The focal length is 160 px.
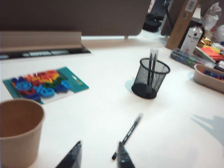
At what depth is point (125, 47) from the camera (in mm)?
806

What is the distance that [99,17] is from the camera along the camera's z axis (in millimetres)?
735

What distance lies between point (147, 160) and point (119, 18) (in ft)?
2.27

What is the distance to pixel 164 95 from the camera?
1.710 feet

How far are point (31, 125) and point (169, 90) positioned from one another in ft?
1.45

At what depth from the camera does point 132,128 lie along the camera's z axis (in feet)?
1.20

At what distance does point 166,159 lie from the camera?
0.32 metres

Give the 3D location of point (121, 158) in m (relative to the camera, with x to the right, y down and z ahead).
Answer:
(0.003, 0.038, 0.081)

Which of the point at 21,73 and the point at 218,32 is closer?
the point at 21,73

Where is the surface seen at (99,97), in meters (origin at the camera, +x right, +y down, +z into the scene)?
(-0.043, 0.036, 0.435)

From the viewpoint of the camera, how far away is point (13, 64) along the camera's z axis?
474 mm

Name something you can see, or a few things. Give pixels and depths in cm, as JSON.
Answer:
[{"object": "pen", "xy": [129, 132], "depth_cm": 35.5}]

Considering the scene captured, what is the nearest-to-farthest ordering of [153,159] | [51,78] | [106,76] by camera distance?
[153,159]
[51,78]
[106,76]

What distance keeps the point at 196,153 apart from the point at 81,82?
13.49 inches

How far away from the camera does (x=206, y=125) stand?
0.44 metres

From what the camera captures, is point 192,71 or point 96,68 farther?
point 192,71

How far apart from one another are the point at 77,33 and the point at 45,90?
1.209 ft

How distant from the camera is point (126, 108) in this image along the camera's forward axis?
1.381ft
